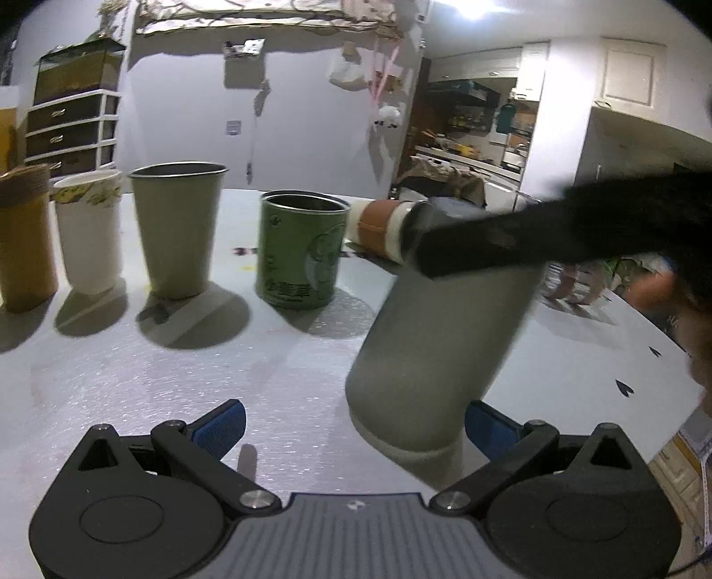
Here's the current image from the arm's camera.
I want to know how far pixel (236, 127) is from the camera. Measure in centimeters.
98.9 cm
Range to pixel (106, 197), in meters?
0.187 m
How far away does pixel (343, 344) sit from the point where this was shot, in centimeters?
23.5 cm
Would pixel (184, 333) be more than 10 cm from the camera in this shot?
yes
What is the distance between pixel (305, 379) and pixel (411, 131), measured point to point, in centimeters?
353.3 cm
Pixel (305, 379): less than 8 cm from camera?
no
